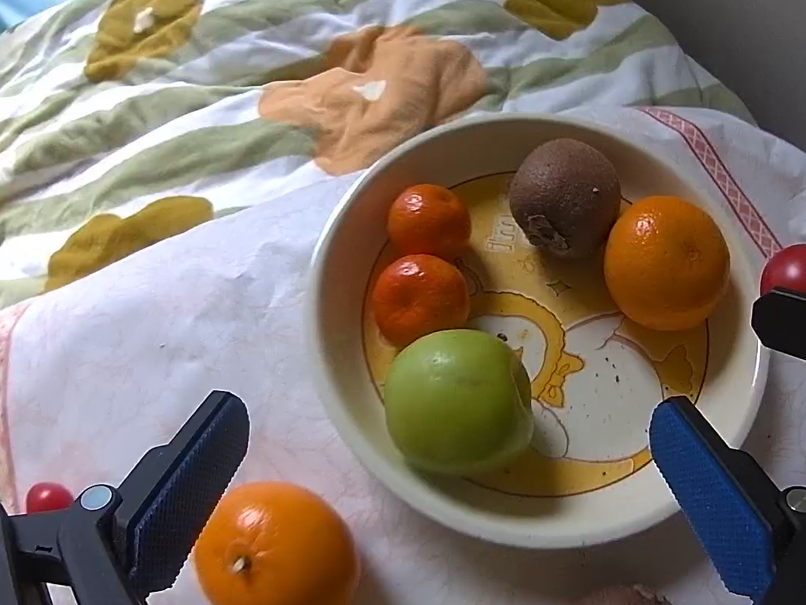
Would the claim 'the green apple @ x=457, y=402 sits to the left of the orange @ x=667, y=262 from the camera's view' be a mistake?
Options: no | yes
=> no
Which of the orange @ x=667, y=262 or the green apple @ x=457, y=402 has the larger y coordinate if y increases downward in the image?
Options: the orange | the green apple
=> the green apple
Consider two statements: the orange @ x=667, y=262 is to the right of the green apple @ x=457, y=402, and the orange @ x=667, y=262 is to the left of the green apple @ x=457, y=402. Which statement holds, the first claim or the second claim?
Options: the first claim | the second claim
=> the first claim
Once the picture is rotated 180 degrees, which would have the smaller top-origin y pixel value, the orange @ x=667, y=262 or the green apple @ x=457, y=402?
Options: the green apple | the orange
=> the green apple
